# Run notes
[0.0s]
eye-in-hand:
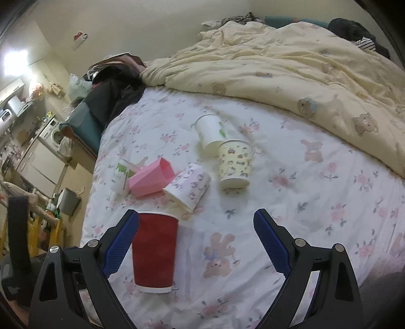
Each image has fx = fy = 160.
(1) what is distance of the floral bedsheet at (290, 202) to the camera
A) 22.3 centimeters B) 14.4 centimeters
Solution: A
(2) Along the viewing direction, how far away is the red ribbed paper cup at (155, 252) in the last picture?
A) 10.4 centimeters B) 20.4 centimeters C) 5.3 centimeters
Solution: B
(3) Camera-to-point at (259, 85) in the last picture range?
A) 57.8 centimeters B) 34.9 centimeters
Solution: B
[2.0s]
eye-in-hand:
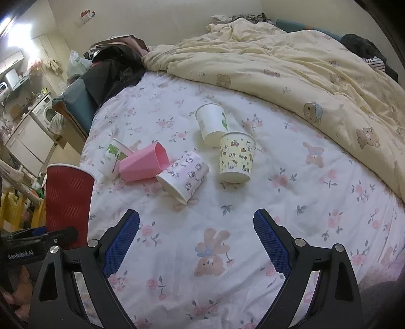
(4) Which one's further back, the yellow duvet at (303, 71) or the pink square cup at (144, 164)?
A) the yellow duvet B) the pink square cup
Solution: A
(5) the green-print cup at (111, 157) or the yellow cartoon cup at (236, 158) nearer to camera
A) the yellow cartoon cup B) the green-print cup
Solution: A
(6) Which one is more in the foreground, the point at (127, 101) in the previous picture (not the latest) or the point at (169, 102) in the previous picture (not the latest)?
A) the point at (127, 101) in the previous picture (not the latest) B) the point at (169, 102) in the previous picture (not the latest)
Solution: B
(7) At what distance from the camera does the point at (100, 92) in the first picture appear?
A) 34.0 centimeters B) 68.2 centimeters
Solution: B
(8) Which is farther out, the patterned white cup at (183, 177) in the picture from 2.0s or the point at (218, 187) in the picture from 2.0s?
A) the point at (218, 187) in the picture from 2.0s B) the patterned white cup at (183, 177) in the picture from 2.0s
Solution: A
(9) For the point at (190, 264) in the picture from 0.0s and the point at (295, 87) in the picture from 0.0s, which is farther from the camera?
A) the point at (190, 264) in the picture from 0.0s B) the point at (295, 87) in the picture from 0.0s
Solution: B
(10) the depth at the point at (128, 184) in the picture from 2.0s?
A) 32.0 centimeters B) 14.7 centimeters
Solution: A
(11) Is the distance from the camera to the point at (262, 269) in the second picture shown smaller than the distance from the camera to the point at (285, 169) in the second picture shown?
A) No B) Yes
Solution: B
